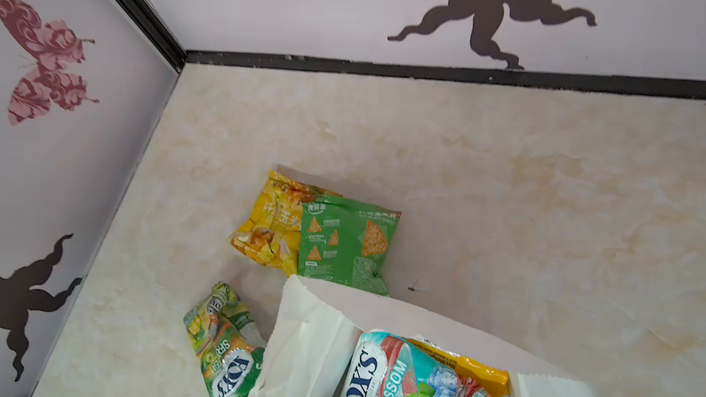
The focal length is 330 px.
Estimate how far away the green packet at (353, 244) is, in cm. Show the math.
Real size: about 11.0 cm
Edges: (301, 236), (387, 250)
Size in pixels = sqrt((387 - 301)^2 + (250 - 236)^2) = 87 px
Depth = focal length * real size / size in pixels = 330 * 11.0 / 87 = 41.7 cm
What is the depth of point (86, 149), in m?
0.613
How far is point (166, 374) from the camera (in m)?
0.487
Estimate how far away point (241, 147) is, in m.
0.574
